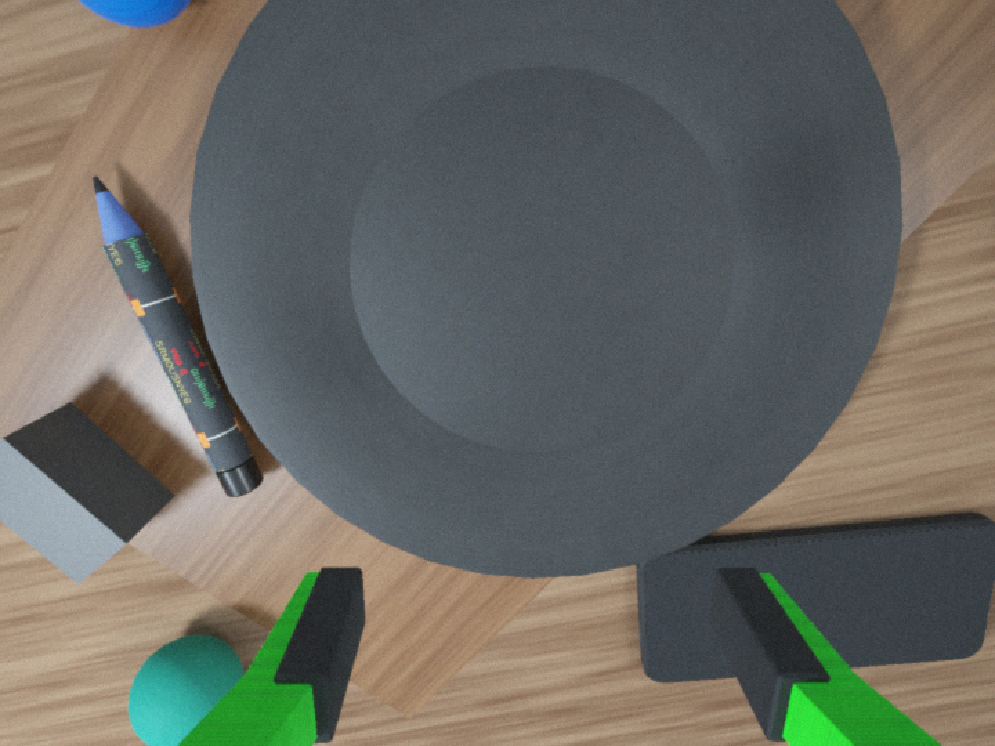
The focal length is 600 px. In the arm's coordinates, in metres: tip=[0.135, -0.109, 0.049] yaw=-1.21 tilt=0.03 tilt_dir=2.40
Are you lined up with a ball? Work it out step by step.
Ball: at (180, 687)
Where the gripper would land: (521, 385)
Error right in the picture ≈ -0.129 m
Error up in the picture ≈ -0.115 m
Picture right, in the arm's axes = (cos(yaw), sin(yaw)) = (cos(-1.21), sin(-1.21)) = (0.353, -0.936)
Picture up, in the arm's axes = (-sin(yaw), cos(yaw)) = (0.936, 0.353)
Move = error right × picture right + error up × picture up = -0.129 × (0.353, -0.936) + (-0.115) × (0.936, 0.353) = (-0.153, 0.080) m
Target = tip + move = (0.135, -0.109) + (-0.153, 0.080) = (-0.018, -0.029) m
Distance to move = √((-0.153)² + 0.080²) = 0.173 m
Lined up (within 0.02 m)? 0.173 ≥ 0.02, so no
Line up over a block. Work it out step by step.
Block: at (73, 491)
Where the gripper would land: (521, 385)
Error right in the picture ≈ -0.155 m
Error up in the picture ≈ -0.031 m
Picture right, in the arm's axes = (cos(yaw), sin(yaw)) = (cos(-1.21), sin(-1.21)) = (0.353, -0.936)
Picture up, in the arm's axes = (-sin(yaw), cos(yaw)) = (0.936, 0.353)
Move = error right × picture right + error up × picture up = -0.155 × (0.353, -0.936) + (-0.031) × (0.936, 0.353) = (-0.084, 0.134) m
Target = tip + move = (0.135, -0.109) + (-0.084, 0.134) = (0.051, 0.025) m
Distance to move = √((-0.084)² + 0.134²) = 0.158 m
Lined up to begin with (within 0.02 m)? 0.158 ≥ 0.02, so no
